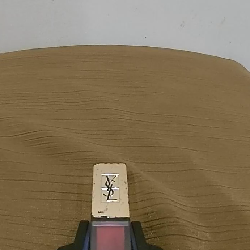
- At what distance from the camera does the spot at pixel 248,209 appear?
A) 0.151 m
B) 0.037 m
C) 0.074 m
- A) 0.151 m
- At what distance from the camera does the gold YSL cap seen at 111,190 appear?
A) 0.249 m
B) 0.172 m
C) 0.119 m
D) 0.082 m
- C) 0.119 m
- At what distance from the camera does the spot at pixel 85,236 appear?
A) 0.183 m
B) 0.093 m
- B) 0.093 m
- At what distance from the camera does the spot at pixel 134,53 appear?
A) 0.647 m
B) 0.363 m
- B) 0.363 m
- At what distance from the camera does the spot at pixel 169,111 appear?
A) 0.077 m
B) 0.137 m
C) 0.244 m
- C) 0.244 m
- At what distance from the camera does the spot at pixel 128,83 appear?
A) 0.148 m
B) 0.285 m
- B) 0.285 m
